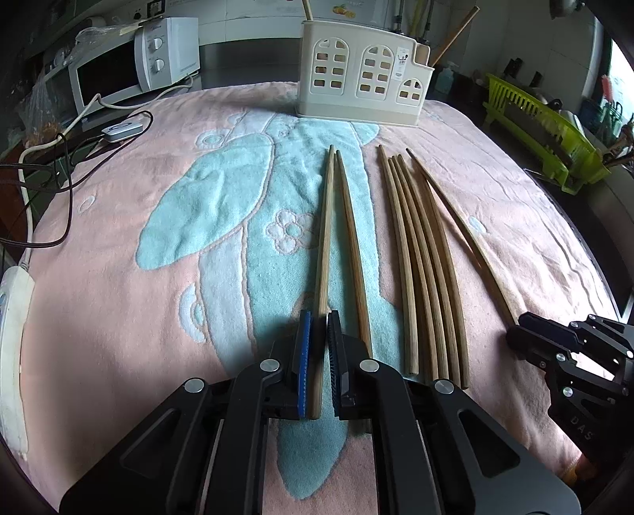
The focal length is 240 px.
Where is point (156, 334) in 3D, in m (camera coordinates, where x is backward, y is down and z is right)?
(-0.111, 0.045, -0.092)

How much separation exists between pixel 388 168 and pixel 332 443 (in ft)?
0.755

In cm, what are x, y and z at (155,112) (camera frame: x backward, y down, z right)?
(-32.4, -27.1, -30.9)

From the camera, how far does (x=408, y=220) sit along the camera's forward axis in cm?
18.1

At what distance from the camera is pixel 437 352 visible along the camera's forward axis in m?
0.121

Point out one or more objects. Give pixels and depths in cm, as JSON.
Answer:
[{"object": "towel", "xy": [119, 277], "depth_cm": 12.7}, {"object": "holder", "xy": [359, 79], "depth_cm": 26.0}]

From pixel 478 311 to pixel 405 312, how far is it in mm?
60

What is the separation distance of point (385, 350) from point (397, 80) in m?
0.335

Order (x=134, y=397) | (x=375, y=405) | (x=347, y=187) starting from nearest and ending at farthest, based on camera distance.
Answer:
(x=375, y=405)
(x=134, y=397)
(x=347, y=187)

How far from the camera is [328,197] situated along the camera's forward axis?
0.617ft

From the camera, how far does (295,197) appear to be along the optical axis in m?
0.190

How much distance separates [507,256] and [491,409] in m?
0.138

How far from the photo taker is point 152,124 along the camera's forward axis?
0.937 feet

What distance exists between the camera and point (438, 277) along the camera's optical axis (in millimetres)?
151

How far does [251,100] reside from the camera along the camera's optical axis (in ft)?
1.139

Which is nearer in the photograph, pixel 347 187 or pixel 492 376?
pixel 492 376

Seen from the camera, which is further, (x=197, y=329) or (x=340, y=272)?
(x=340, y=272)

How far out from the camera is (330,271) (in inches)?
6.00
